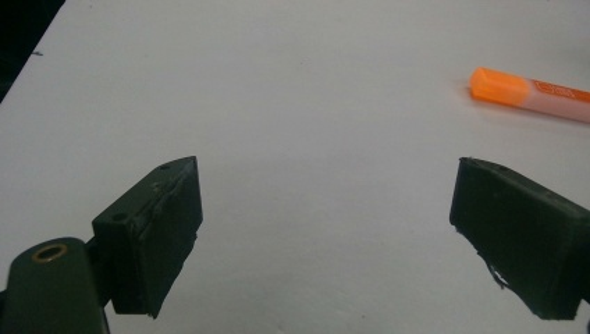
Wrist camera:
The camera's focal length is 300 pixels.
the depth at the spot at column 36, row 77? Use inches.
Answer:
8.3 in or so.
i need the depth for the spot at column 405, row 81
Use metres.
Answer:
Approximately 0.254 m.
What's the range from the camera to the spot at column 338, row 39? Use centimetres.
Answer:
Roughly 29.1 cm from the viewpoint.
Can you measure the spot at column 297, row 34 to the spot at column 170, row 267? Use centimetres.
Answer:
Around 26.7 cm.
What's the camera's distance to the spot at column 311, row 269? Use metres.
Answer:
The depth is 0.139 m.
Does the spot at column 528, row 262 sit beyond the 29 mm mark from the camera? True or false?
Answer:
True
